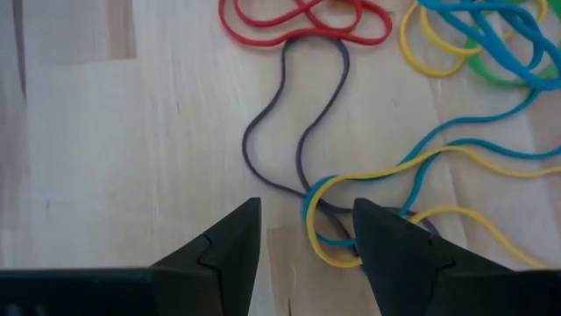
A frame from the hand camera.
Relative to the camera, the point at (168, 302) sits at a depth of 4 cm.
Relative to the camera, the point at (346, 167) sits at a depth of 12 cm.
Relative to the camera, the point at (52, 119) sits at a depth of 11 cm.
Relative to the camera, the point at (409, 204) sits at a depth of 12 cm.
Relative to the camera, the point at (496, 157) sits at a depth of 13 cm.
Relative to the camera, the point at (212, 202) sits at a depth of 11 cm.
